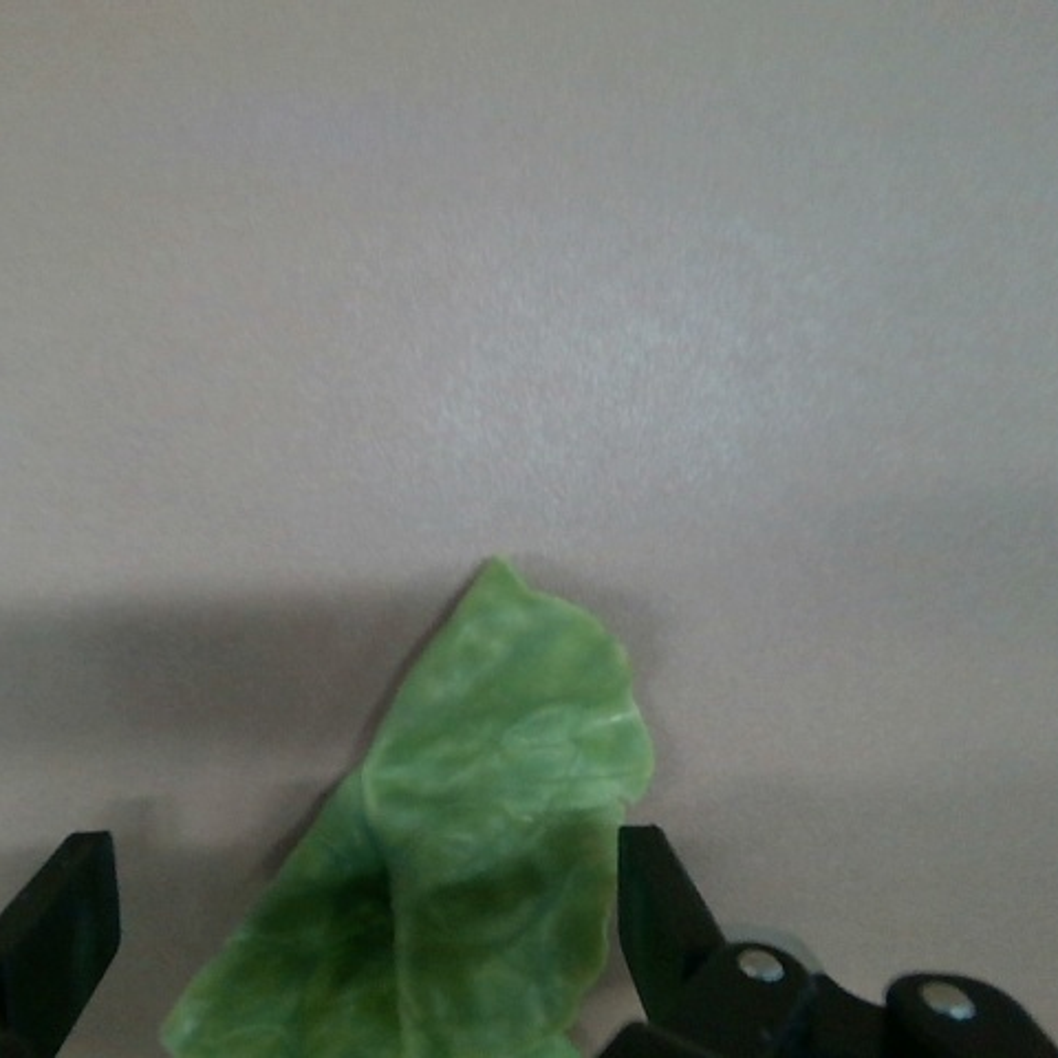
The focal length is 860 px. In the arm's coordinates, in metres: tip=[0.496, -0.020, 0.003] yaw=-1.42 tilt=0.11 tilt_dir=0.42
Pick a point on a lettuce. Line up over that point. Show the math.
Lettuce: at (452, 860)
Going straight down, the gripper lands at: (369, 843)
Offset right in the picture ≈ 0.016 m
Offset up in the picture ≈ 0.000 m
Picture right, in the arm's axes = (cos(yaw), sin(yaw)) = (cos(-1.42), sin(-1.42)) = (0.150, -0.989)
Picture up, in the arm's axes = (-sin(yaw), cos(yaw)) = (0.989, 0.150)
Move = offset right × picture right + offset up × picture up = 0.016 × (0.150, -0.989) + 0.000 × (0.989, 0.150) = (0.002, -0.016) m
New position = tip + move = (0.496, -0.020) + (0.002, -0.016) = (0.498, -0.036) m
Length of the move = √(0.002² + (-0.016)²) = 0.016 m
Lined up before the move (within 0.02 m)? 0.016 < 0.02, so yes
